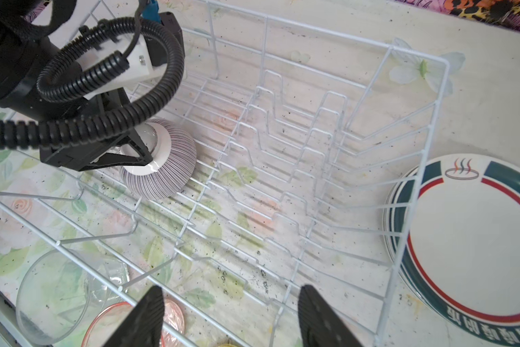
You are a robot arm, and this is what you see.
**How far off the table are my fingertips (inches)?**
8.7 inches.

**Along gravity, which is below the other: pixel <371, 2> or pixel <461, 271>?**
Pixel <371, 2>.

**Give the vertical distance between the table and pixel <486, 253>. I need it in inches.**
0.8 inches.

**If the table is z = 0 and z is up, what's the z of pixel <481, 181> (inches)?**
1.2 inches.

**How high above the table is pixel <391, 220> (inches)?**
1.4 inches.

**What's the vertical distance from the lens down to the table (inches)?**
12.8 inches.

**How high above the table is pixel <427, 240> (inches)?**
0.9 inches.

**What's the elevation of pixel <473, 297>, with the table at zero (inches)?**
1.1 inches.

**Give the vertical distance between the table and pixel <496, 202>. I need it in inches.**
1.1 inches.

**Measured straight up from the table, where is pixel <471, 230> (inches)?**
0.8 inches.

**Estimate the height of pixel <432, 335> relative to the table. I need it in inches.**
0.0 inches.

